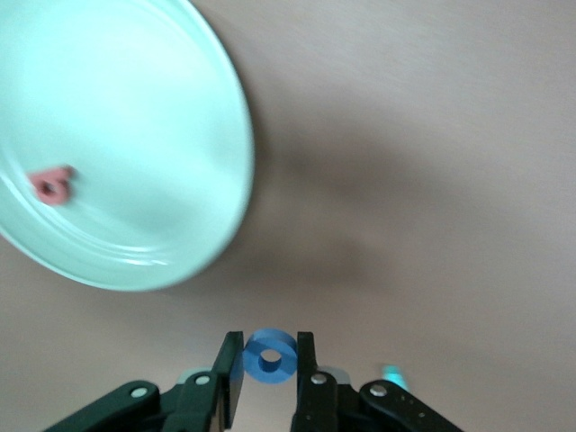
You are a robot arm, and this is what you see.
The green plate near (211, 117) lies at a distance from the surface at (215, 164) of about 0.028 m.
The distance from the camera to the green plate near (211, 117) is 0.204 m.
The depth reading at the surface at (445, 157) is 0.199 m.
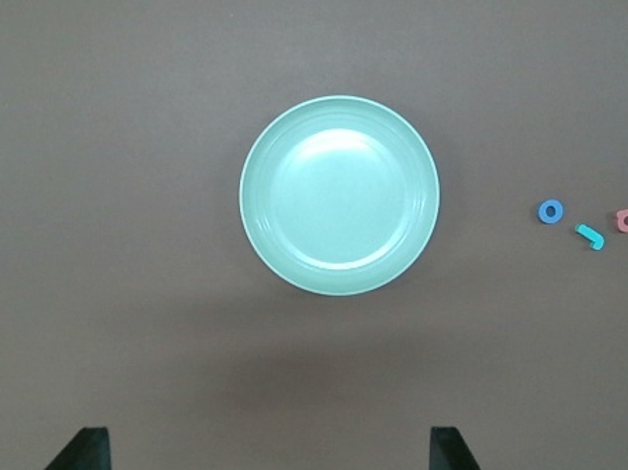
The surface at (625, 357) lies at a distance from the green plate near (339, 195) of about 0.355 m.
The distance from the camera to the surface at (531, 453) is 0.595 m.
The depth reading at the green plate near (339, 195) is 0.556 m.
